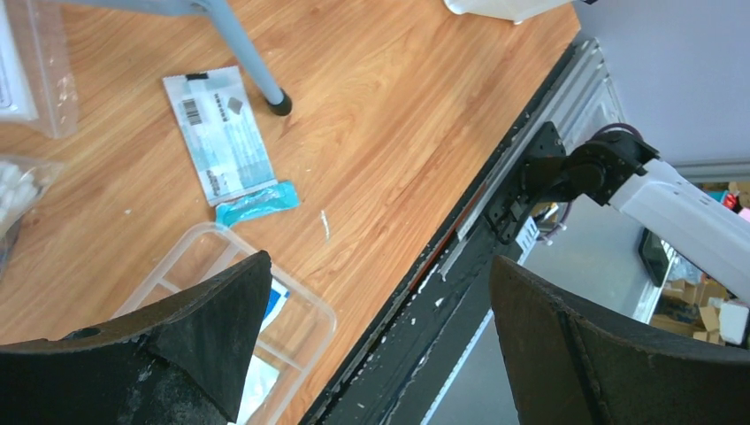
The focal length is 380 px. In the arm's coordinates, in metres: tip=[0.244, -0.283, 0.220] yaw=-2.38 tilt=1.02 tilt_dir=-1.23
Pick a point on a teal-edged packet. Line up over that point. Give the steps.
Teal-edged packet: pixel (274, 199)
Going straight down, the gripper lands at: (240, 236)
Offset right in the image ≈ 0.028 m
Offset up in the image ≈ 0.032 m
Image right, in the arm's axes = (cos(yaw), sin(yaw)) = (cos(-2.38), sin(-2.38)) = (-0.724, -0.690)
Image up, in the arm's axes = (-sin(yaw), cos(yaw)) = (0.690, -0.724)
Move = offset right × image right + offset up × image up = 0.028 × (-0.724, -0.690) + 0.032 × (0.690, -0.724) = (0.002, -0.042) m
New position = tip + move = (0.244, -0.283) + (0.002, -0.042) = (0.246, -0.325) m
Distance to move = √(0.002² + (-0.042)²) = 0.042 m
Already lined up (within 0.02 m)? 0.042 ≥ 0.02, so no
